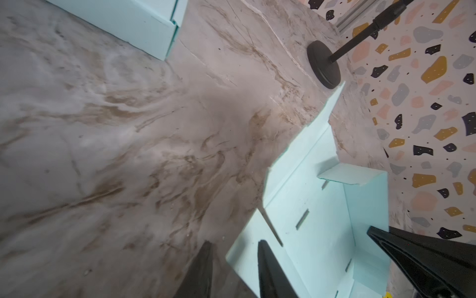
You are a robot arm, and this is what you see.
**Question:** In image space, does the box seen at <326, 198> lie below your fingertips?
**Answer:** no

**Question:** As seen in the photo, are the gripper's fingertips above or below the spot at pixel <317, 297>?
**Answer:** above

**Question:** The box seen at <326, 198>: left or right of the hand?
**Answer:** right

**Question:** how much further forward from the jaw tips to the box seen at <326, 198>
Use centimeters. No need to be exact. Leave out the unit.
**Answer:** 7

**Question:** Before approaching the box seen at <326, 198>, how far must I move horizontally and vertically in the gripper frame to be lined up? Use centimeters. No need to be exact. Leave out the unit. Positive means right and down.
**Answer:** [9, 2]

